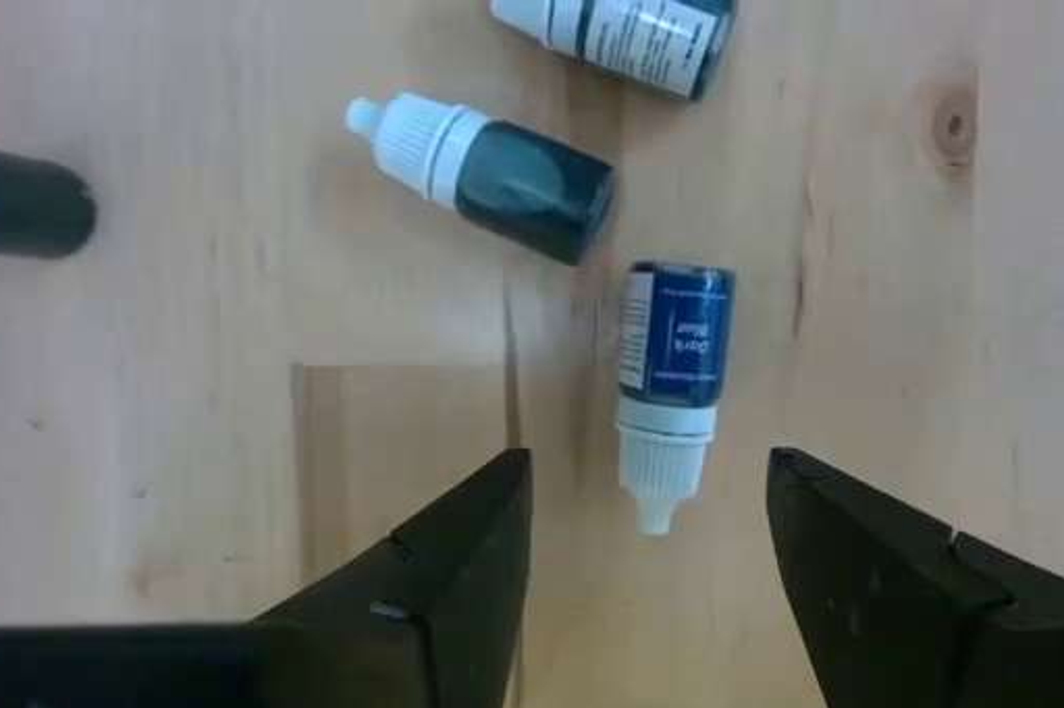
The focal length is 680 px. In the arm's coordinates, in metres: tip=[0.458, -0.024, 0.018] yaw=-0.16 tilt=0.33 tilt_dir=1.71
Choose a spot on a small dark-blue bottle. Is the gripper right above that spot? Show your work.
Small dark-blue bottle: at (672, 368)
Where the gripper would land: (664, 475)
Gap right in the image ≈ 0.001 m
Gap up in the image ≈ 0.018 m
Image right, in the arm's axes = (cos(yaw), sin(yaw)) = (cos(-0.16), sin(-0.16)) = (0.987, -0.159)
Image up, in the arm's axes = (-sin(yaw), cos(yaw)) = (0.159, 0.987)
Move = gap right · image right + gap up · image up = 0.001 · (0.987, -0.159) + 0.018 · (0.159, 0.987) = (0.004, 0.018) m
Target = tip + move = (0.458, -0.024) + (0.004, 0.018) = (0.462, -0.006) m
Length of the move = √(0.004² + 0.018²) = 0.018 m
Lined up (within 0.02 m)? 0.018 < 0.02, so yes
